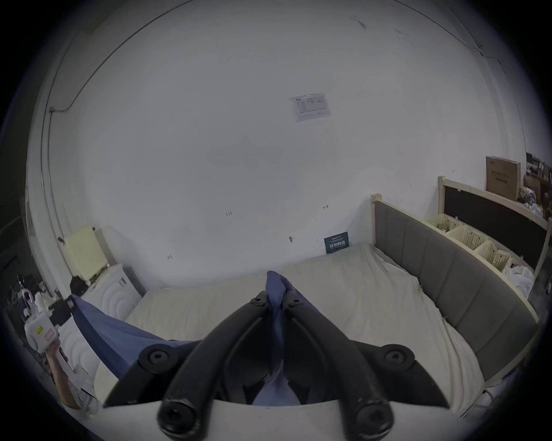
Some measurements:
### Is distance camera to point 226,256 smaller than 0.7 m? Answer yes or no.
No

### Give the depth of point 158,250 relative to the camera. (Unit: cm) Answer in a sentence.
Seen from the camera, point 158,250 lies at a depth of 105.0 cm.

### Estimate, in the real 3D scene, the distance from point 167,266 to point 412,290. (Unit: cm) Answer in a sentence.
A string stretched from point 167,266 to point 412,290 would measure 157.8 cm.

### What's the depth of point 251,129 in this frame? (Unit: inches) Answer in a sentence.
The z-distance from the camera to point 251,129 is 32.7 in.

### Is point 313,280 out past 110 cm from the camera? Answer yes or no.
No

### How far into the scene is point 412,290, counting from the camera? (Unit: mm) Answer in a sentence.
Looking through the camera, point 412,290 is about 491 mm away.

